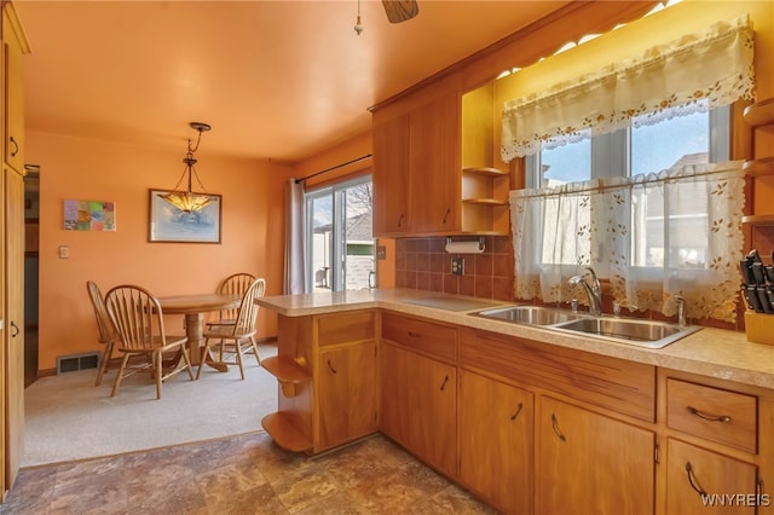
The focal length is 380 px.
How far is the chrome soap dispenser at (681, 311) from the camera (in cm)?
158.8
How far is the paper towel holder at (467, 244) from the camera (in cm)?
237.5
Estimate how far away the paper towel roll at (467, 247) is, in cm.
241.4
